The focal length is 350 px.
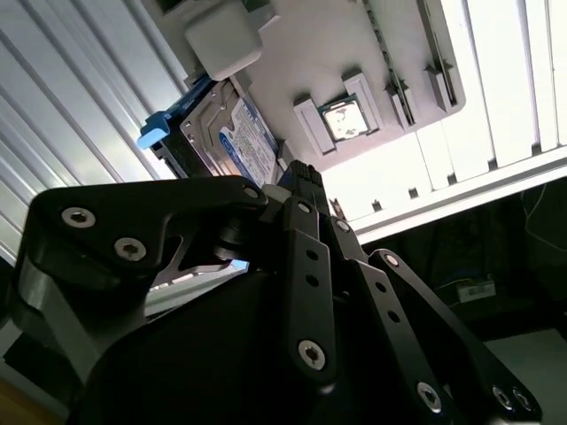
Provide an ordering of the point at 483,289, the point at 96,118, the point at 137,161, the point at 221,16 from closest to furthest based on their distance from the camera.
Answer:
1. the point at 221,16
2. the point at 96,118
3. the point at 137,161
4. the point at 483,289

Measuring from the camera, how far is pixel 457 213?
4.338 feet

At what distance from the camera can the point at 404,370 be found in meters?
0.068

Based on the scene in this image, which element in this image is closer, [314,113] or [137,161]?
[314,113]

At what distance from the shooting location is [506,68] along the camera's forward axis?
0.978 ft

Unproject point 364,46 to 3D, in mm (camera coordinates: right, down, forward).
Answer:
(68, -135, 287)

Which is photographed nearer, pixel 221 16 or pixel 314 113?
pixel 221 16

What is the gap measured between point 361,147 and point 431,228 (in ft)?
3.721

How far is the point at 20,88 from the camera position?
328 mm

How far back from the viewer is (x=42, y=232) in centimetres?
7.1

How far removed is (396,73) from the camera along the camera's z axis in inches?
11.67

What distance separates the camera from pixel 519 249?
1.404 meters

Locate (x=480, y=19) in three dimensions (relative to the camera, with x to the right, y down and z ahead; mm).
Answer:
(160, -154, 279)

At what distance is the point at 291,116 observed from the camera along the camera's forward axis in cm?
32.2

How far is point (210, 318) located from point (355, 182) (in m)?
0.313

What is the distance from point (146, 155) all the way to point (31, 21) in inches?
5.65

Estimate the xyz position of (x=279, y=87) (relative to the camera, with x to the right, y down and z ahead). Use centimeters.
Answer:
(-0.3, -10.9, 30.8)

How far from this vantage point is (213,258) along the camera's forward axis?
0.378 feet

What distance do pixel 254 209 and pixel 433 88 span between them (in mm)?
255

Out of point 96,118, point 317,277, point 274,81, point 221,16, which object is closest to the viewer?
point 317,277

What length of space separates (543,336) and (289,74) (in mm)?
1819

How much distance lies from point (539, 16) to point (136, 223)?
34.5 cm

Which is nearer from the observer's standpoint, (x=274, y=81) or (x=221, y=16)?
(x=221, y=16)
